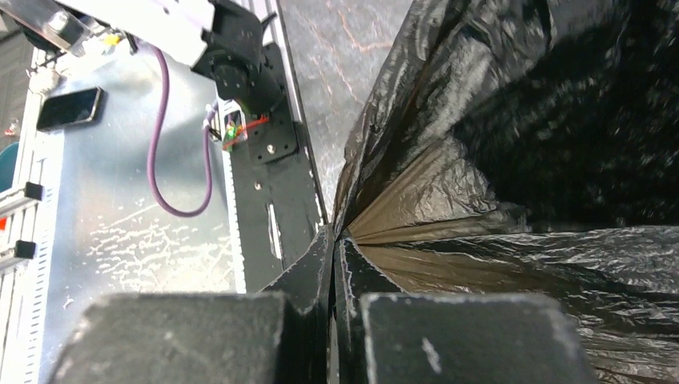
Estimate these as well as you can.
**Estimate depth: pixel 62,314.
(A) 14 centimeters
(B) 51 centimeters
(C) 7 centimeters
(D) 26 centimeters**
(B) 51 centimeters

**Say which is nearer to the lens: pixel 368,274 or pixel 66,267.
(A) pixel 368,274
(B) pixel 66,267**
(A) pixel 368,274

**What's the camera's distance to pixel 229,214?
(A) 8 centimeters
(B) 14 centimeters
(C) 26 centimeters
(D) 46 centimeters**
(D) 46 centimeters

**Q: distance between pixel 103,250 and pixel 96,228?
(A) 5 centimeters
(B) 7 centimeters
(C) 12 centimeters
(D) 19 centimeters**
(A) 5 centimeters

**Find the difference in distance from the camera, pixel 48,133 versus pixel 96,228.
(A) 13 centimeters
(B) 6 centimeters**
(A) 13 centimeters

